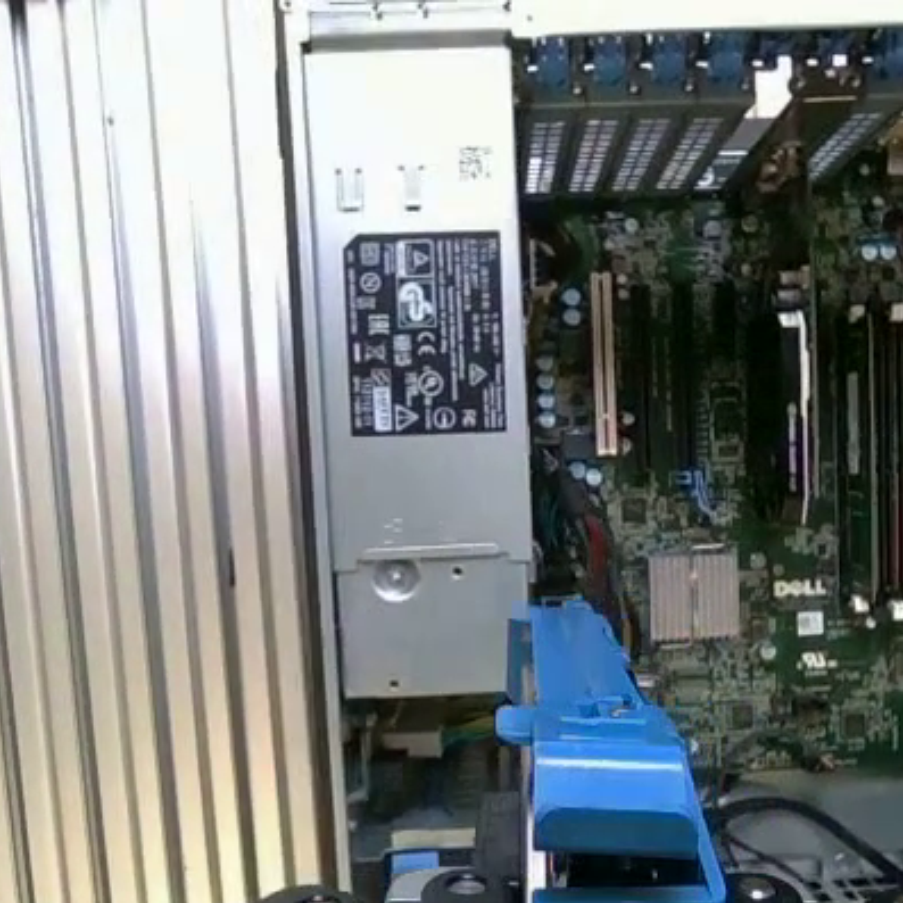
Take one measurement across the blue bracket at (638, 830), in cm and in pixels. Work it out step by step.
Real size ≈ 2.0 cm
Opposite edges: (534, 846), (701, 822)
Size in pixels = √((701 - 534)² + (846 - 822)²) = 169 px
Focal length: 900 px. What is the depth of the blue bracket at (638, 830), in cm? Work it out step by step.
Distance = focal length · real size / size in pixels = 900 · 2.0 / 169 = 10.7 cm
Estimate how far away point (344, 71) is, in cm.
28.6
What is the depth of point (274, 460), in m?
0.476
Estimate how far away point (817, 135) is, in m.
0.367
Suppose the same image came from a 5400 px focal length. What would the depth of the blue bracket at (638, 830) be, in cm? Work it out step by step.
Distance = focal length · real size / size in pixels = 5400 · 2.0 / 169 = 63.9 cm
